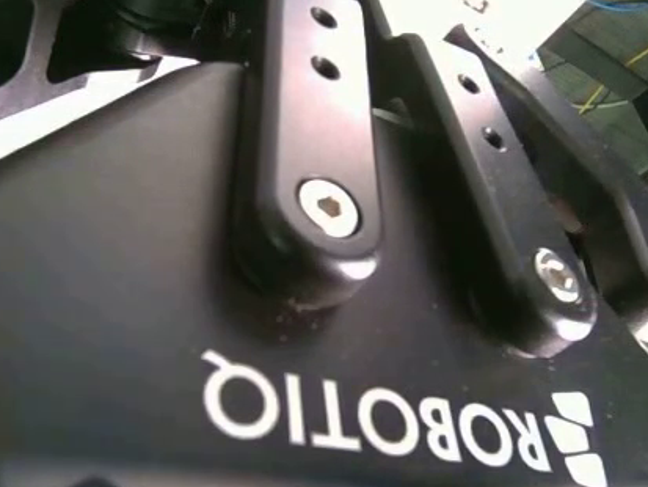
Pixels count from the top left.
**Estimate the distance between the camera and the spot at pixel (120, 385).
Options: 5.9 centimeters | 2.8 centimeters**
5.9 centimeters

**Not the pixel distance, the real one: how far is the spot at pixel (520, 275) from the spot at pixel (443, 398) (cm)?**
2.1 centimeters

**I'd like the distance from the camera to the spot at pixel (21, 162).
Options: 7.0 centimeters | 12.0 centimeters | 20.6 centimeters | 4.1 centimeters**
7.0 centimeters

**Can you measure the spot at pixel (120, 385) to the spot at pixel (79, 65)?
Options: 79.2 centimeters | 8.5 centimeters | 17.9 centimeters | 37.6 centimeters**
8.5 centimeters

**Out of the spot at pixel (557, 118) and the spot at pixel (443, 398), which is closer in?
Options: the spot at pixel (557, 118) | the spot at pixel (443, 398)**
the spot at pixel (443, 398)

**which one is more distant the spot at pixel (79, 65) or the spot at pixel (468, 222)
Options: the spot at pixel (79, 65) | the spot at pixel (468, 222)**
the spot at pixel (79, 65)

